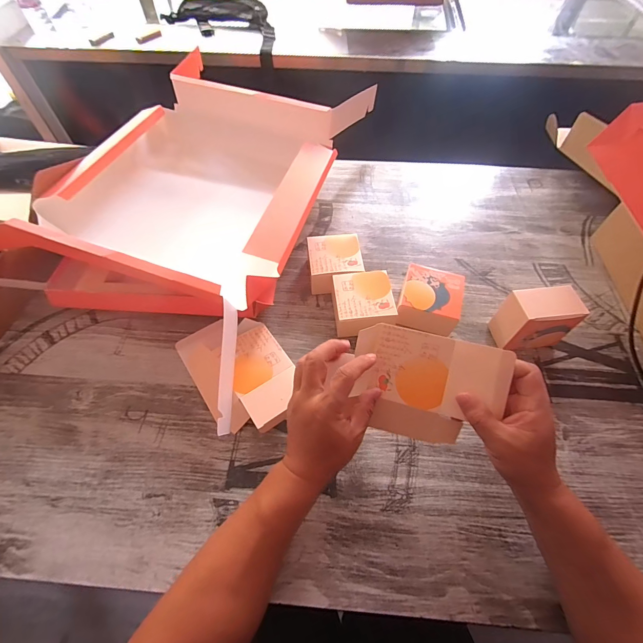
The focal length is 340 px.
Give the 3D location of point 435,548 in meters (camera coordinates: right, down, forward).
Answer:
(0.128, 0.255, 0.380)

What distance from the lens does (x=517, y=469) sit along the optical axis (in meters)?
0.33

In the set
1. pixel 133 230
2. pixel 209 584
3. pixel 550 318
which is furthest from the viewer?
pixel 133 230

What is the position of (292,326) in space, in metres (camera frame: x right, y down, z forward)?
(-0.046, 0.008, 0.539)

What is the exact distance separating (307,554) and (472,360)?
0.28 meters

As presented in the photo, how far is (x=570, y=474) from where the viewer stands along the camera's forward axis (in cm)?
42.3

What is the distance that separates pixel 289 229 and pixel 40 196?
409 mm

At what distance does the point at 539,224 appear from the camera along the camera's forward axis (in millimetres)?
665

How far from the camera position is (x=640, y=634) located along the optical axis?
288 millimetres

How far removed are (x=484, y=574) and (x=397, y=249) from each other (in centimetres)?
48.5

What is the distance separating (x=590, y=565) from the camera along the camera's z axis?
30.8 centimetres

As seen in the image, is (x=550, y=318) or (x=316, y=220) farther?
(x=316, y=220)

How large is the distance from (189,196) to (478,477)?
67.9 cm

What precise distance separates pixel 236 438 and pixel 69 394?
0.823ft

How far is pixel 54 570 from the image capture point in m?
0.37

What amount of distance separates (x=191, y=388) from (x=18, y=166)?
63.3cm

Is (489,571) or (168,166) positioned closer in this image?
(489,571)

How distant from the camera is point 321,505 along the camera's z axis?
0.40m

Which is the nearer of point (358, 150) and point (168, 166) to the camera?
point (168, 166)

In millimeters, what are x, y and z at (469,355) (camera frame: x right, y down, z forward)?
(160, 37, 365)

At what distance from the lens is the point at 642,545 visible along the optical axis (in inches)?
15.04

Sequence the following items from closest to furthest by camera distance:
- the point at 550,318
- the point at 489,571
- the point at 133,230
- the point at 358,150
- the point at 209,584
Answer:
the point at 209,584 → the point at 489,571 → the point at 550,318 → the point at 133,230 → the point at 358,150

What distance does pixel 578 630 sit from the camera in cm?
31.6
